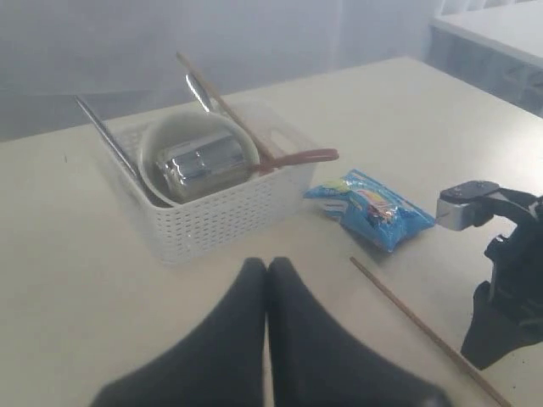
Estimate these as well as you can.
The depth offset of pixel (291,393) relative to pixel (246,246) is -41.9 centimeters.
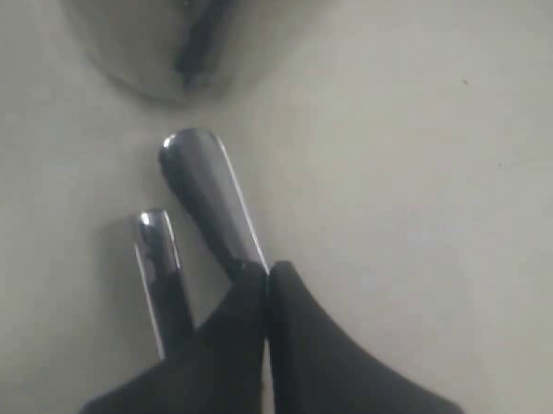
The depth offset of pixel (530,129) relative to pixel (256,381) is 10.7 centimeters.
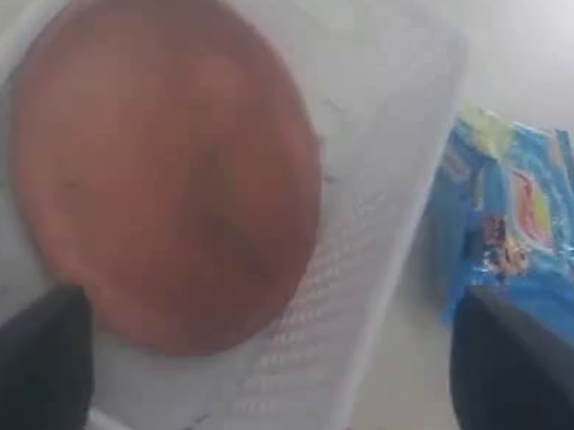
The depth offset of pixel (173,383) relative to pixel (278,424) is 4.9 centimeters.
